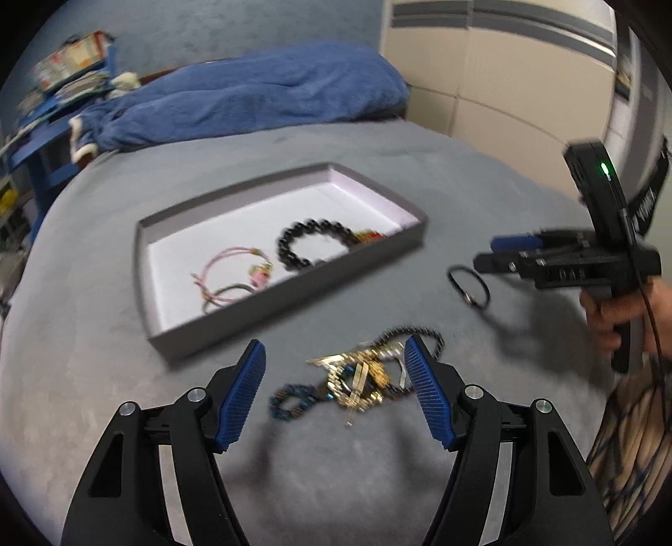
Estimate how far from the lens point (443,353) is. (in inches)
About 7.3in.
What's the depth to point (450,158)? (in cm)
About 60.0cm.
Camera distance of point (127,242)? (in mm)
About 265mm.
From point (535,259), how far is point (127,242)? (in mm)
About 446mm.
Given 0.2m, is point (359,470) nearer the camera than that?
Yes.
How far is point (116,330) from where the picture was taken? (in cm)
About 17.2cm.
